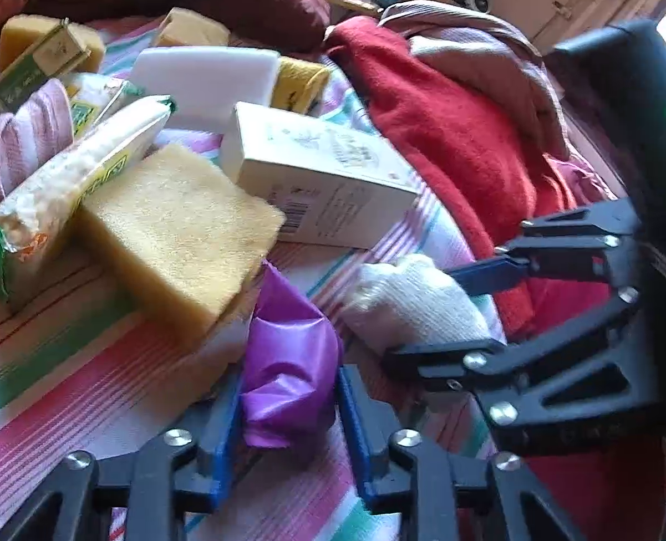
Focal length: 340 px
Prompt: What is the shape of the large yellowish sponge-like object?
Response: A rectangular block.

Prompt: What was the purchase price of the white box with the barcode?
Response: The price of the box cannot be determined from the photo.

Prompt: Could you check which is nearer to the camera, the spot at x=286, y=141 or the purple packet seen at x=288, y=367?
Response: purple packet seen at x=288, y=367

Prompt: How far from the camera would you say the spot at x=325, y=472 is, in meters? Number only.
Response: 0.12

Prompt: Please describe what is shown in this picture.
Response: Black robotic gripper fingers hold a shiny purple item and a whitish knitted item above a striped cloth, on which sponge-like blocks, small boxes and packets are scattered near a red fabric.

